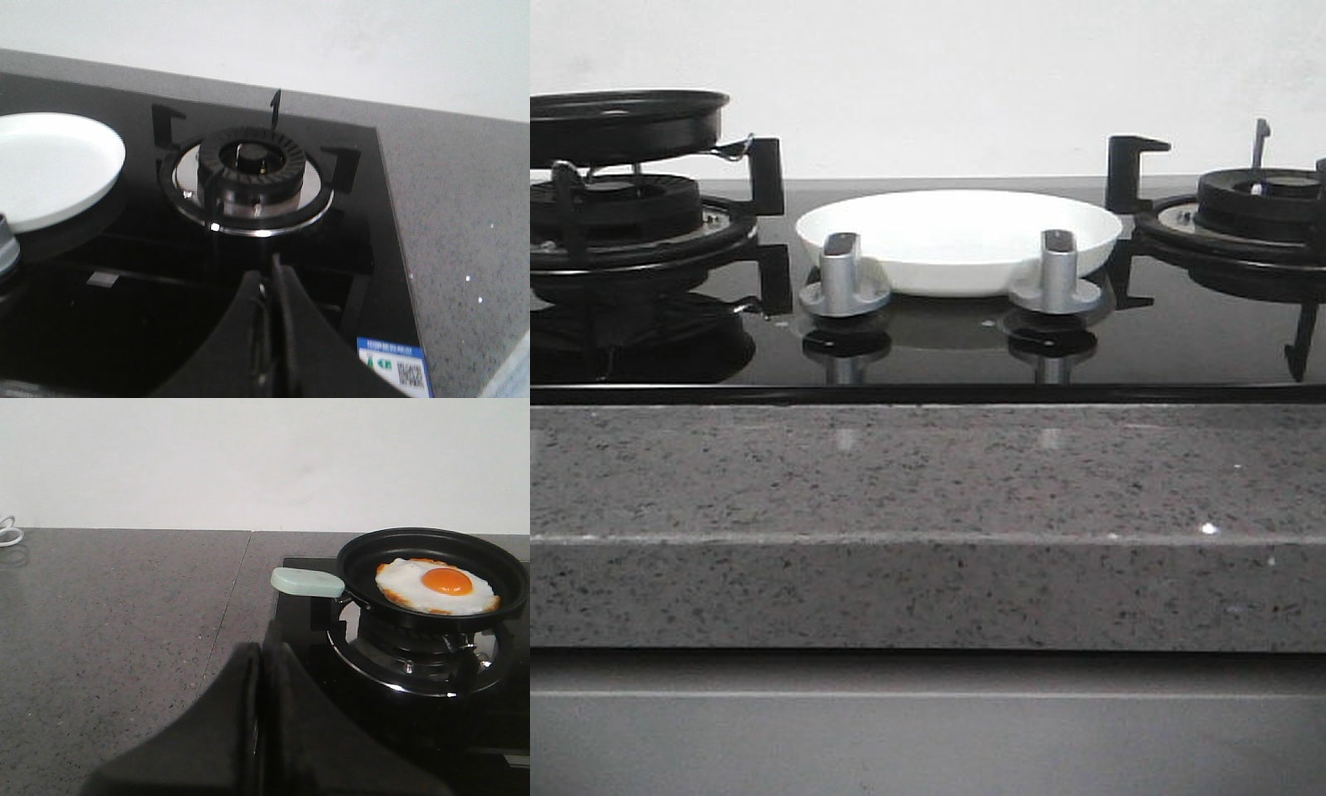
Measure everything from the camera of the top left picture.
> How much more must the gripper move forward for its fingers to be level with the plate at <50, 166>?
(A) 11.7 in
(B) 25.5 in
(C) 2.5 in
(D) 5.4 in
(A) 11.7 in
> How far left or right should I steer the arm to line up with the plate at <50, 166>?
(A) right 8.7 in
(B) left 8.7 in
(B) left 8.7 in
